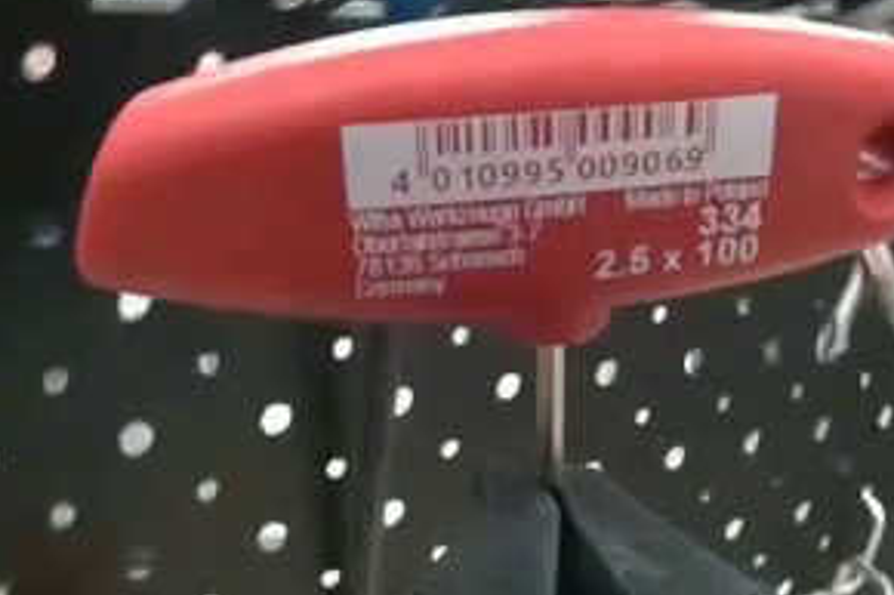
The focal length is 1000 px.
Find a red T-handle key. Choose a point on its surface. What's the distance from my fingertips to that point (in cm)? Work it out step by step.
Where the fingertips would meet: at (561, 519), depth ≈ 11.0 cm
Red T-handle key: at (537, 183), depth ≈ 8.1 cm
Ahead = object depth − fingertip depth = 8.1 − 11.0 = -2.9 cm
Right of the fingertips ≈ -0.5 cm
Down from the fingertips ≈ -3.2 cm
Straight-line distance = √(ahead² + right² + down²) = √((-2.9)² + (-0.5)² + (-3.2)²) = 4.3 cm
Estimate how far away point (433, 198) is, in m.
0.081
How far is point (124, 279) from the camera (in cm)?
8.4
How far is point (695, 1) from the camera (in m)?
0.168
